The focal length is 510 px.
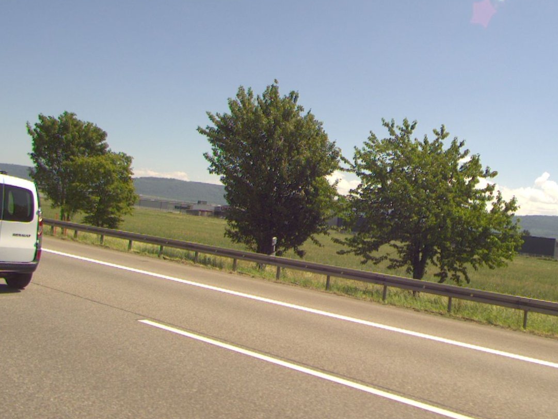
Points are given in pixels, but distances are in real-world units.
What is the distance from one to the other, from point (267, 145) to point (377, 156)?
503cm

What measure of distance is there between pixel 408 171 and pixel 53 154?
2430 cm

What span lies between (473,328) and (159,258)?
1251 centimetres

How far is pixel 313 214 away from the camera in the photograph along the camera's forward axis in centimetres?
2398

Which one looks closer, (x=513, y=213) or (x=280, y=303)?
(x=280, y=303)

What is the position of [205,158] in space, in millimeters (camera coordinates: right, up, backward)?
(-3458, 2372, -26175)

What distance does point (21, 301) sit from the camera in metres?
8.36

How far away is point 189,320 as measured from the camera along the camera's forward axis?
8.19 m

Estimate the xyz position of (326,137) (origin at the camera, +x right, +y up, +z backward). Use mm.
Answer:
(2267, 3237, -23948)

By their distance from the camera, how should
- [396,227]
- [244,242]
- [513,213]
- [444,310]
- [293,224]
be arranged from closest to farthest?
[444,310], [513,213], [396,227], [293,224], [244,242]

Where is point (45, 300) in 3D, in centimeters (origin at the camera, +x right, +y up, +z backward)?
(-360, -140, -865)

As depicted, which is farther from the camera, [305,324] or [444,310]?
[444,310]

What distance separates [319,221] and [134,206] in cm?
1708

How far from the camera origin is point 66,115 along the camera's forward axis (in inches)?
1467

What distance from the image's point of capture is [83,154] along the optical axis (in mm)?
37213

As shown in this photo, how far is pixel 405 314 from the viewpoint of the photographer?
466 inches

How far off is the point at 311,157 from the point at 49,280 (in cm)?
1486

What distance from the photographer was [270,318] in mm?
9238

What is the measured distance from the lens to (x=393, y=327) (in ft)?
31.0

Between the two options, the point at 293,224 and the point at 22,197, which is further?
the point at 293,224

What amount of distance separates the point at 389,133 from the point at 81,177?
72.3ft

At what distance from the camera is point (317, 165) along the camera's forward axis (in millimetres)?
22401

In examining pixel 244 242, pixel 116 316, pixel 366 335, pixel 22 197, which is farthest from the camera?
pixel 244 242
